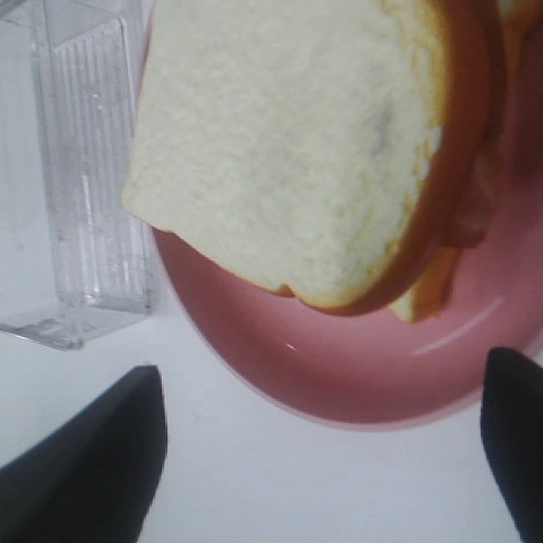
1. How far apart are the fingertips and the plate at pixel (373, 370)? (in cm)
9.9 cm.
